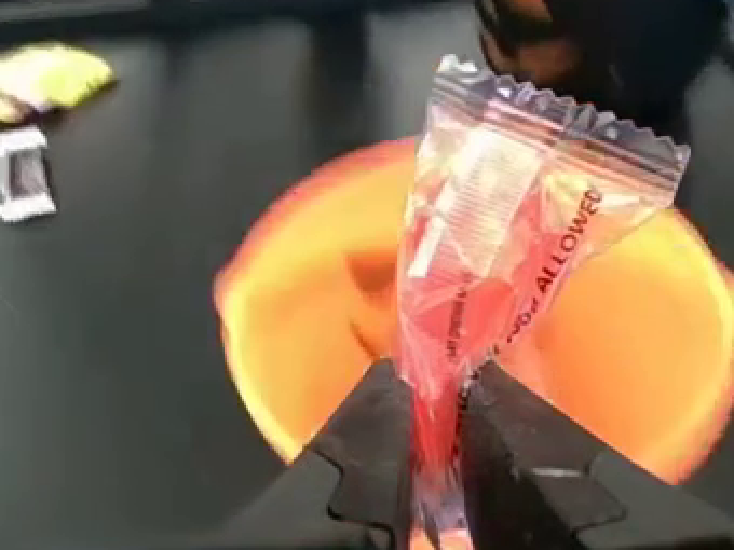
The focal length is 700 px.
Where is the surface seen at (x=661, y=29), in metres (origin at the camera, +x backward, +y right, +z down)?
(-0.376, 0.157, -0.131)

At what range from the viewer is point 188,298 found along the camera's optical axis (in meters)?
0.372

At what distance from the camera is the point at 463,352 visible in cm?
9.8

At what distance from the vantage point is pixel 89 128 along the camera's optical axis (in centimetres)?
49.1

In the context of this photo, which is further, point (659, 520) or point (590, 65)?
point (590, 65)

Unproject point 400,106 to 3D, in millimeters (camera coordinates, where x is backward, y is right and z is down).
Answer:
(-476, 22, -114)

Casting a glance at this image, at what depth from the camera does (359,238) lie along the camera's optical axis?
0.267 metres

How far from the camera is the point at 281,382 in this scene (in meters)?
0.210

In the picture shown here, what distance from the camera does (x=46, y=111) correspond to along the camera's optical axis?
1.678 feet

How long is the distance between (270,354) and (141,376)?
0.492 ft

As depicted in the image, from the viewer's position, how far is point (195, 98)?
0.506m

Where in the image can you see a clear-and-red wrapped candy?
(508, 223)

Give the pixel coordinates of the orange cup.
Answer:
[288, 339]

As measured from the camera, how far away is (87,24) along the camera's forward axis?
0.593 meters

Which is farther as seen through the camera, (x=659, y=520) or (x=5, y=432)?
(x=5, y=432)

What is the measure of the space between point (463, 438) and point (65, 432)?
27.5 centimetres

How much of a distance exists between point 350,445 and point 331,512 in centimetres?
1.4

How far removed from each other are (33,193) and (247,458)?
0.249m

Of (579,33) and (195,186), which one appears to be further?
(195,186)
